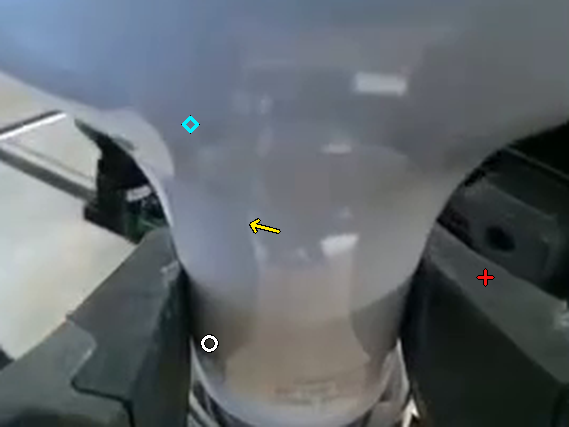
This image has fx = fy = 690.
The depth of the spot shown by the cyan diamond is 6 centimeters.
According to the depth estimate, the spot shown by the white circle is 9 centimeters from the camera.
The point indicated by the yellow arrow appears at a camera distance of 7 centimeters.
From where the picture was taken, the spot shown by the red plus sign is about 9 centimeters away.
